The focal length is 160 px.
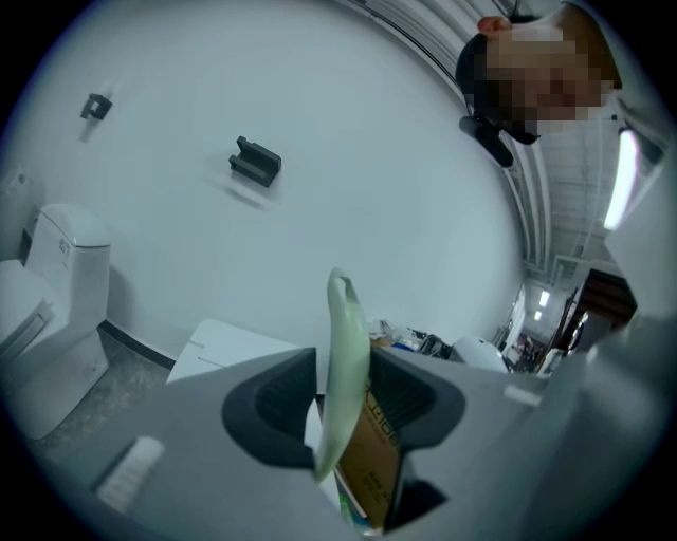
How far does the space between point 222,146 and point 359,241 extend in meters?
0.68

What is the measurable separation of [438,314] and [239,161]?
1.42m

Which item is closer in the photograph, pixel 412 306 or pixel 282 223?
pixel 282 223

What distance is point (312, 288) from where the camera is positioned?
0.68 meters

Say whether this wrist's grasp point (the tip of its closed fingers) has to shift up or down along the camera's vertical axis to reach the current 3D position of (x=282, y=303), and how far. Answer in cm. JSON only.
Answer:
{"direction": "down", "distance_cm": 9.0}

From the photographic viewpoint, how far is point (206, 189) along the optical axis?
0.44 metres

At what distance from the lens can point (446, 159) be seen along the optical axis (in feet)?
2.57

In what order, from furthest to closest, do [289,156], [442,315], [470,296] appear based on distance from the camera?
[470,296] > [442,315] > [289,156]

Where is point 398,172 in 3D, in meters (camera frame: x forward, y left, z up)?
(0.690, -0.276, 0.482)

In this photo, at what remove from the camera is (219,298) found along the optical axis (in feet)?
1.78

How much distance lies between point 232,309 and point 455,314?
1552 millimetres

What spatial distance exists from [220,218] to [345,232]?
498 mm

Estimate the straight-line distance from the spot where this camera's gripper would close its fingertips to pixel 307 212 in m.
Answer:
0.58

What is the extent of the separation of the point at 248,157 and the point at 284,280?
49.1 cm

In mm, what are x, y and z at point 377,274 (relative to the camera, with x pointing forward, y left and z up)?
(776, -173, -20)

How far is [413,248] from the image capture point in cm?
82.1

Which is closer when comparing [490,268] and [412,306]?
[412,306]

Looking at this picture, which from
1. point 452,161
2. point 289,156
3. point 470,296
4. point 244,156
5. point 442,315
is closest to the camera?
point 244,156

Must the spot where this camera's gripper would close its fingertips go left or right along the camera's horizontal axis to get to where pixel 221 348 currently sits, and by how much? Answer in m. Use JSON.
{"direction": "left", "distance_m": 0.370}

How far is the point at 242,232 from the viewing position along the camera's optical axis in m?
0.53

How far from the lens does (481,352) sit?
18.88 inches

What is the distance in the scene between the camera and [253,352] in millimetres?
445

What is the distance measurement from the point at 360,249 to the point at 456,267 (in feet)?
2.66

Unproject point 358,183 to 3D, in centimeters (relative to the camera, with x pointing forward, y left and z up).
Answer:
(63.8, -6.9, 37.7)

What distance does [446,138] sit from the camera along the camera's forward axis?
2.475ft

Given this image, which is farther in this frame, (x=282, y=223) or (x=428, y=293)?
(x=428, y=293)

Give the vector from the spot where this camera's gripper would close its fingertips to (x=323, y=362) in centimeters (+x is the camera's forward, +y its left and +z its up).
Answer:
(68.6, 11.2, -45.7)
